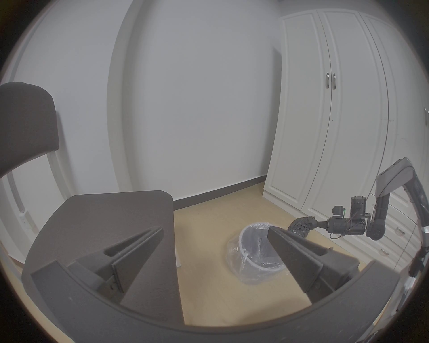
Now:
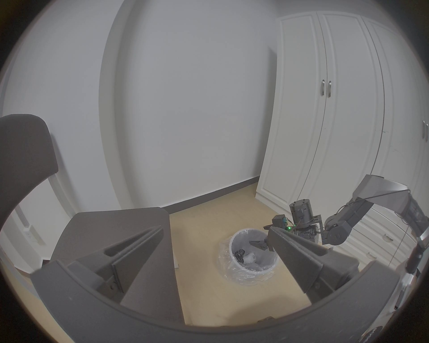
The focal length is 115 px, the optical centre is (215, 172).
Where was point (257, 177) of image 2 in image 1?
[264, 176]
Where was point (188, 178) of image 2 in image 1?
[193, 173]
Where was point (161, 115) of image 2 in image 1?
[168, 106]
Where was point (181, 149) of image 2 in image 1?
[187, 142]
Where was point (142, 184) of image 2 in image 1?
[146, 176]
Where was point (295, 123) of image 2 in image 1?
[302, 117]
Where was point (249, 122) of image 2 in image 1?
[256, 118]
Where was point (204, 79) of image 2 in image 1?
[211, 73]
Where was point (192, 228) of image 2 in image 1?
[196, 226]
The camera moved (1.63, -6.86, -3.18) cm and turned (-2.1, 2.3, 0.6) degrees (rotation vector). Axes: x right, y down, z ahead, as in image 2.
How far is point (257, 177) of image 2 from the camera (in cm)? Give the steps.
In image 1: (264, 176)
Lens distortion: small
Without the rotation = (264, 176) rotated by (2.1, -2.3, -0.6) degrees = (259, 171)
Disparity in y = 171 − 177 = -6 px, too small to triangulate
Depth by eye ≈ 144.7 cm
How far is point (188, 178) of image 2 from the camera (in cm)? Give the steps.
In image 1: (193, 173)
Lens distortion: small
Without the rotation = (193, 173) rotated by (2.1, -2.3, -0.6) degrees = (188, 169)
Disparity in y = 169 − 178 = -9 px, too small to triangulate
Depth by eye ≈ 85.8 cm
